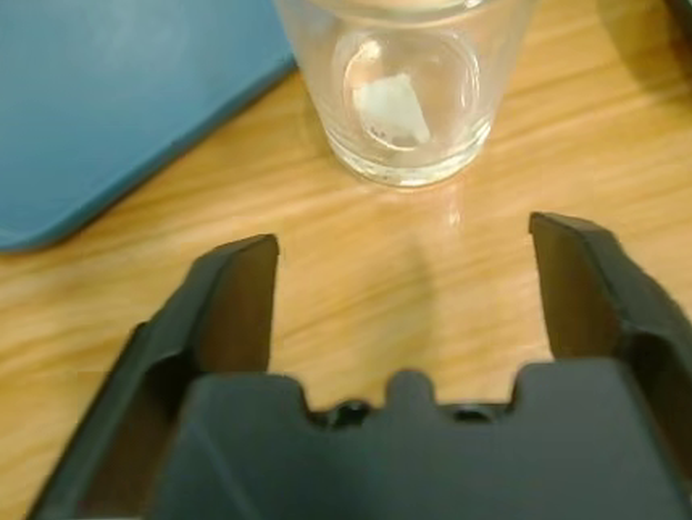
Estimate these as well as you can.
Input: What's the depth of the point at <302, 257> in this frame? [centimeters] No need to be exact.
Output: 17 centimeters
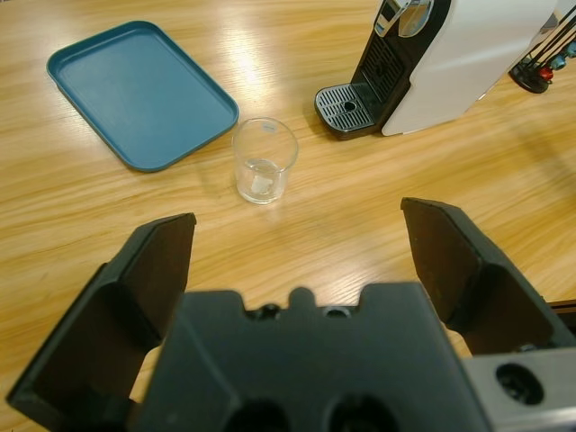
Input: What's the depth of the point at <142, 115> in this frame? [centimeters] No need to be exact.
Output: 36 centimeters
